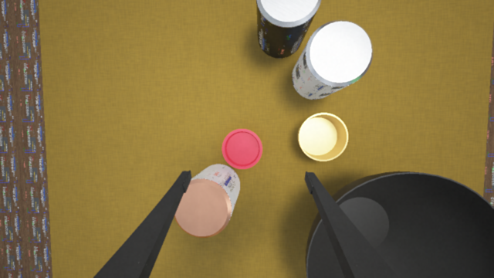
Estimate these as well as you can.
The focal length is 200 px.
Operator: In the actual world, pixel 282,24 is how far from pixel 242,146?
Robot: 19 cm
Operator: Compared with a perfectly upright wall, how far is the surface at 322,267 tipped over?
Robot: 33°
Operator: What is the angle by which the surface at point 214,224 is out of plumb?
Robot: 90°
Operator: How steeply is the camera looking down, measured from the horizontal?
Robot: 85°
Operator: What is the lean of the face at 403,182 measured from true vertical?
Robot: 31°
